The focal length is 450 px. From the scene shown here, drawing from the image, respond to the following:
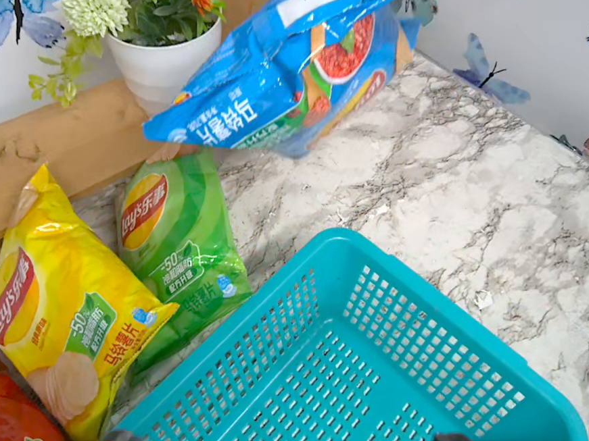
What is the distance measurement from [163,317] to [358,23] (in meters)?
0.257

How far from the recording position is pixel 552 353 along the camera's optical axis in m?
0.506

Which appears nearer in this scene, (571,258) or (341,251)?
(341,251)

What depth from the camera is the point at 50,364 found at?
0.391 m

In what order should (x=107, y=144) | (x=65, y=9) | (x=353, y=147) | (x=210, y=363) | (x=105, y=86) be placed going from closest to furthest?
(x=210, y=363)
(x=65, y=9)
(x=107, y=144)
(x=105, y=86)
(x=353, y=147)

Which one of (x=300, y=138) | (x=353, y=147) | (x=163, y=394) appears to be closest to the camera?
(x=300, y=138)

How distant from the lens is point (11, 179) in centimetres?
48.5

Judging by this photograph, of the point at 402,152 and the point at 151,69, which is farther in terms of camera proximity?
the point at 402,152

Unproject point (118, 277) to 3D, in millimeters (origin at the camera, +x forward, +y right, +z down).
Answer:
(383, -149, 44)

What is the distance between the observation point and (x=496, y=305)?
531 mm

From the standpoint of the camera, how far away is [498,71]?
0.765m

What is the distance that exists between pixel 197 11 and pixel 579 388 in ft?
1.779

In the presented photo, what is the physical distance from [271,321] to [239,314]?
0.041 meters

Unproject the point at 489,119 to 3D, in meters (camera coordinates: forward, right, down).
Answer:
(0.701, 0.299, -0.147)

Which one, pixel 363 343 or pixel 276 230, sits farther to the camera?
pixel 276 230

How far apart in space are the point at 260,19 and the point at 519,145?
1.831 ft

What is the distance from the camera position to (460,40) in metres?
0.789

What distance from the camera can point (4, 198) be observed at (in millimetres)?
471

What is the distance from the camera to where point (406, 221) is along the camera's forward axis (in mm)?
585

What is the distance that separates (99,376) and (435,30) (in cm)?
75.0

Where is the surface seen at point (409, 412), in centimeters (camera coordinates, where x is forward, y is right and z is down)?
(45.8, 11.2, 17.5)

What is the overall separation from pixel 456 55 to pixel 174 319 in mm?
668

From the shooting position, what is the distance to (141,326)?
0.361 meters
